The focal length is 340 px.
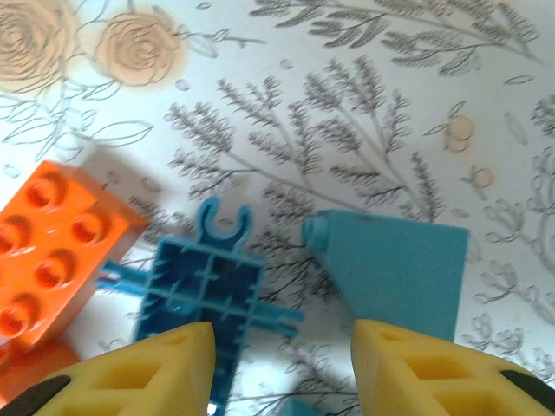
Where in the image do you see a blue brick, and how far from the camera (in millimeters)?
(395, 264), 89 millimeters

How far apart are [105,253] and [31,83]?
7.0cm

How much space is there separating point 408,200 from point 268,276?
0.058 meters

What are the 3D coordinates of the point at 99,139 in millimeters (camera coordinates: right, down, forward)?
(-63, -24, 118)

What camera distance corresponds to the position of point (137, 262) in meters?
0.118

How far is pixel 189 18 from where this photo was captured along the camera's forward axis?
120 mm

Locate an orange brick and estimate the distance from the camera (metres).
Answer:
(52, 247), 0.097 metres

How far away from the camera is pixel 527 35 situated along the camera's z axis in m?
0.128

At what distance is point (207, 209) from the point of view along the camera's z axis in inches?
4.41

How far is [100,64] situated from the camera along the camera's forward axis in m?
0.118

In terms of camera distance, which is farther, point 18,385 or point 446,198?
point 446,198

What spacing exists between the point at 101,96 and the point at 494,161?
0.478 ft

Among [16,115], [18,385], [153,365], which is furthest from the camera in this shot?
[16,115]

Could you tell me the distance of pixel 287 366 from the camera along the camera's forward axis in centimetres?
12.0

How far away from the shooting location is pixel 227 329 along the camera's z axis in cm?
10.2

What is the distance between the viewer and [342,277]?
88mm

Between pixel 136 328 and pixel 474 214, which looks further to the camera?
pixel 474 214

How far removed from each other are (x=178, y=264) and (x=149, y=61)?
0.073 meters

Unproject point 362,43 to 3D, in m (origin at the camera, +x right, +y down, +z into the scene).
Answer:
(0.030, -0.060, 0.124)
